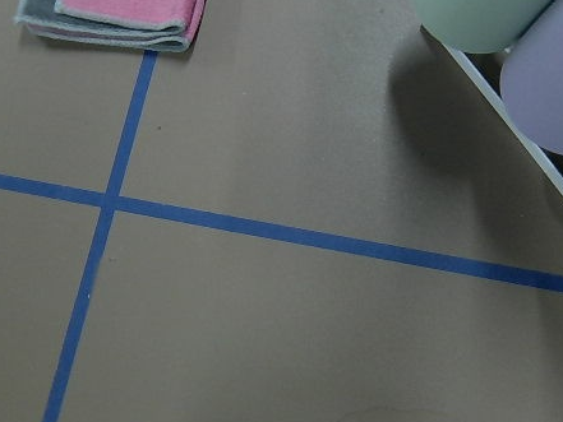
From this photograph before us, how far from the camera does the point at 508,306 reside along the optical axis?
0.356m

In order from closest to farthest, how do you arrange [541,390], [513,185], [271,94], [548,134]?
[548,134] → [541,390] → [513,185] → [271,94]

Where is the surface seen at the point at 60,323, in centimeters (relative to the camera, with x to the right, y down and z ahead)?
(-14.6, 7.4, 39.2)

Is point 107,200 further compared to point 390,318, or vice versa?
point 107,200

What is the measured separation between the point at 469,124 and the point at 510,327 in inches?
5.17

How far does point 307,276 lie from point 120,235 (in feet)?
0.423

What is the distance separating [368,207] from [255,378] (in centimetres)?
13.0

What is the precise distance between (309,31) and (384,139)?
9.5cm

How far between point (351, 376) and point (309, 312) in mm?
47

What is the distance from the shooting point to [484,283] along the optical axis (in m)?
0.360

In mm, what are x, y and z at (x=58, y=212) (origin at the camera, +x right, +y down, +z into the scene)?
(-153, 1, 408)

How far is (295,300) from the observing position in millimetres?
374

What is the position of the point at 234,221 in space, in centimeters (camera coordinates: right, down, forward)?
(-3.1, 0.7, 39.0)

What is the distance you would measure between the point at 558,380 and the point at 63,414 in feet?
1.007

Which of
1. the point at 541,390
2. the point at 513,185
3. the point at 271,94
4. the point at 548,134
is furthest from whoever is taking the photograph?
the point at 271,94

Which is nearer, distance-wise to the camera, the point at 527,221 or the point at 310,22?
the point at 527,221

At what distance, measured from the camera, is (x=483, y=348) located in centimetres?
35.3

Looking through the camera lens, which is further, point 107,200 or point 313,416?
point 107,200

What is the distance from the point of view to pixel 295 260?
379 mm

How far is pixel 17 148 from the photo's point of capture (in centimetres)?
42.2

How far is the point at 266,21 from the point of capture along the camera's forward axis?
416 mm

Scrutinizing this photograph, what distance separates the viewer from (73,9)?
0.425 meters

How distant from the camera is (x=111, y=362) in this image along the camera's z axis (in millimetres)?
382
